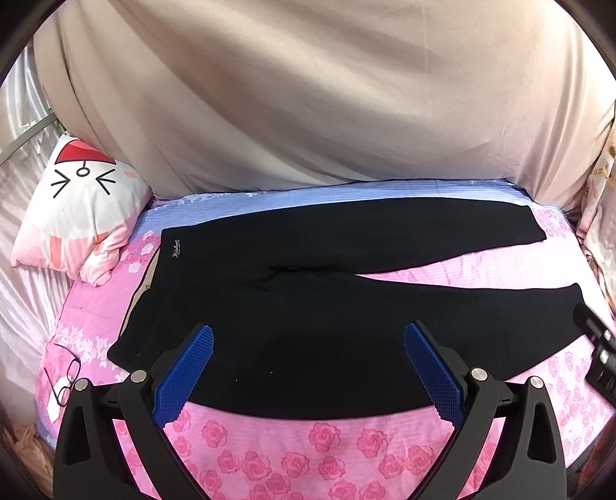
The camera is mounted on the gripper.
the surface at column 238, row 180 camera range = 20.0 inches.
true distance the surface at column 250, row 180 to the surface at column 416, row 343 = 19.5 inches.
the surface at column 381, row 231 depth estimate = 15.6 inches.
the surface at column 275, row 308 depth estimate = 12.7 inches.
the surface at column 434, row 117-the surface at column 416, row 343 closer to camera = The surface at column 416, row 343.
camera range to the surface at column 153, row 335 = 12.0 inches.
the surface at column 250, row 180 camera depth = 19.8 inches.
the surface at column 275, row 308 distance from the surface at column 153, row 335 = 8.2 inches.
